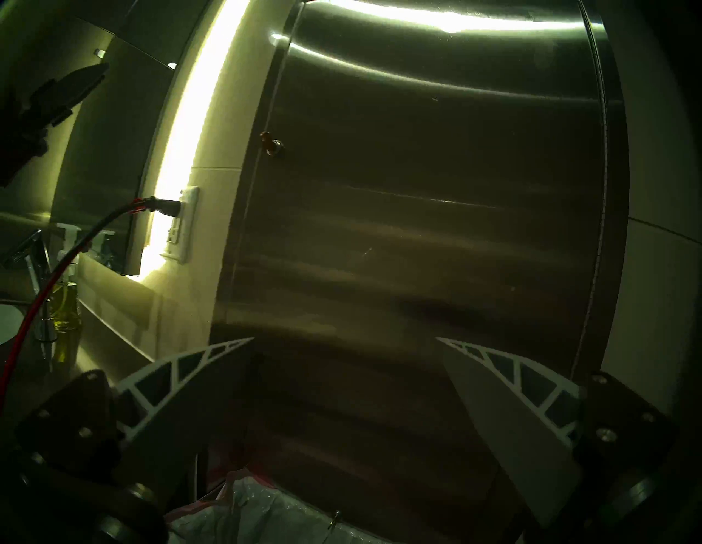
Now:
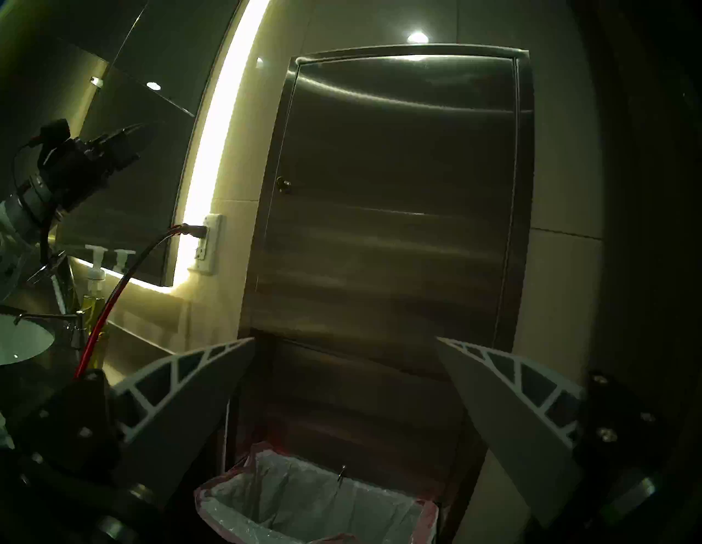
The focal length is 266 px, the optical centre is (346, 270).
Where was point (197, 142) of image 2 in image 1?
[177, 99]
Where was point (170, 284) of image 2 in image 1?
[136, 273]
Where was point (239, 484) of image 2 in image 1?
[209, 518]
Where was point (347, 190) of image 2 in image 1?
[358, 149]
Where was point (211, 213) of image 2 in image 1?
[188, 186]
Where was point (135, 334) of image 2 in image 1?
[113, 329]
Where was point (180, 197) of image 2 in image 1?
[151, 165]
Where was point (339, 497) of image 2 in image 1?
[329, 543]
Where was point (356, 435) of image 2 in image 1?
[353, 485]
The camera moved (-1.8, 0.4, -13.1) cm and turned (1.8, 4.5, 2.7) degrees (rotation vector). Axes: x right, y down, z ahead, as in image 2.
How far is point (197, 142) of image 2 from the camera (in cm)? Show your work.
Same point in image 1: (177, 99)
Lens distortion: too large to triangulate
Depth ≈ 49.0 cm
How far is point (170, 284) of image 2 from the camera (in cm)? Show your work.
Same point in image 1: (136, 273)
Lens distortion: too large to triangulate
Depth ≈ 48.7 cm
